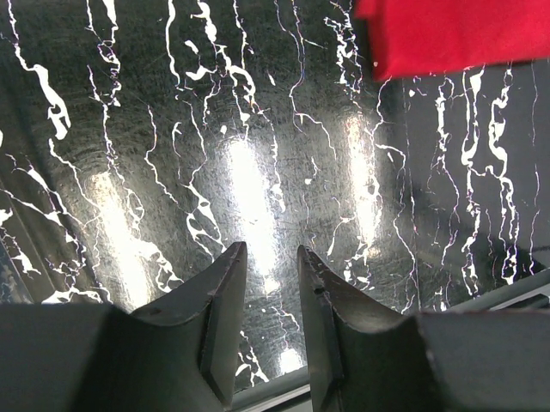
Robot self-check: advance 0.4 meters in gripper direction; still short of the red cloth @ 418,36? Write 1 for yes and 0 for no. 0
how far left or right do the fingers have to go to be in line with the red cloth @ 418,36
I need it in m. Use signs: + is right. 0.135
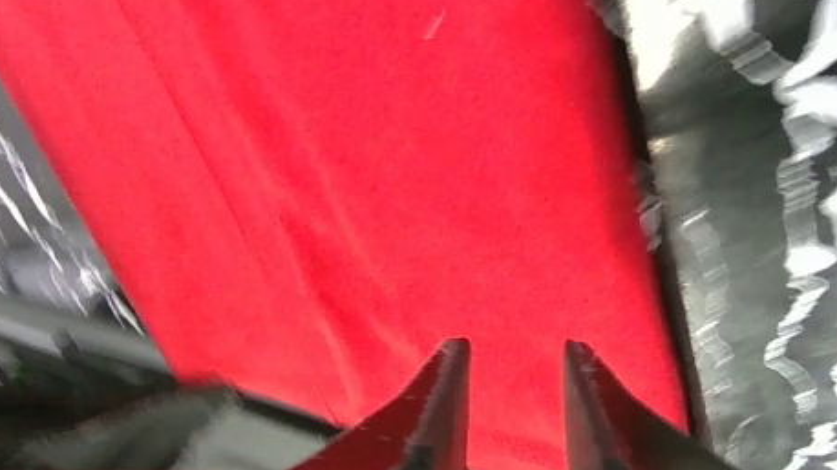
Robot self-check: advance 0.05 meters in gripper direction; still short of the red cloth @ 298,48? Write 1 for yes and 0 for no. 1
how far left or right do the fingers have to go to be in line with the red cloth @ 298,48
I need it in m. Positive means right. -0.055
